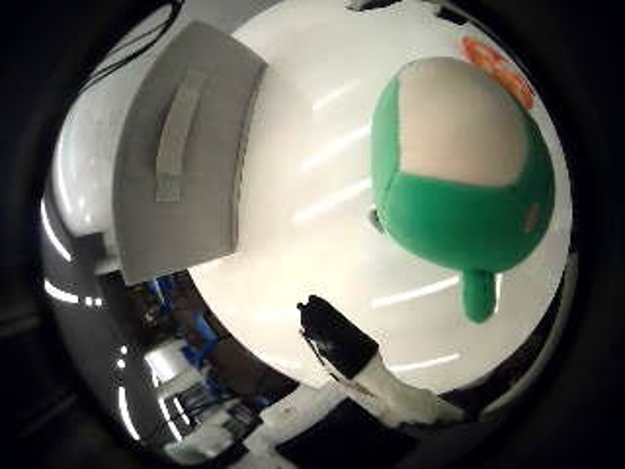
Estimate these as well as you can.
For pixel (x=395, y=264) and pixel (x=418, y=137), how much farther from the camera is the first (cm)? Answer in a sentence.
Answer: It's 8.0 centimetres farther away.
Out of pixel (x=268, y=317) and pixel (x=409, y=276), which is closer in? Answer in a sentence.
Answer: The closer one is pixel (x=409, y=276).
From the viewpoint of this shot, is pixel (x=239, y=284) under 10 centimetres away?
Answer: no
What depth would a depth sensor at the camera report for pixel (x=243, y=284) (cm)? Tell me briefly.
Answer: Close to 22.0 centimetres.
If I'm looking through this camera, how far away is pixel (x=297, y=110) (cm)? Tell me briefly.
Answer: 13.6 centimetres.
